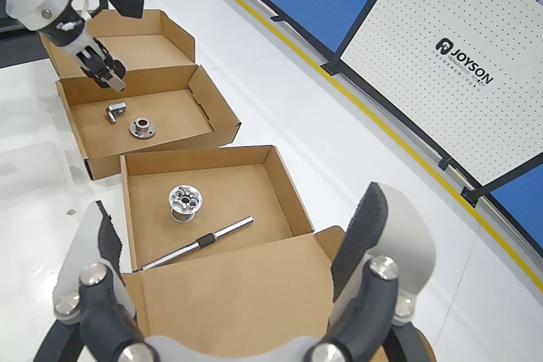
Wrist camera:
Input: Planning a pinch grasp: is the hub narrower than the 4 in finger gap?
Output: yes
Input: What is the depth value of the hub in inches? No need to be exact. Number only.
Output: 18
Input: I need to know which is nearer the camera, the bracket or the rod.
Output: rod
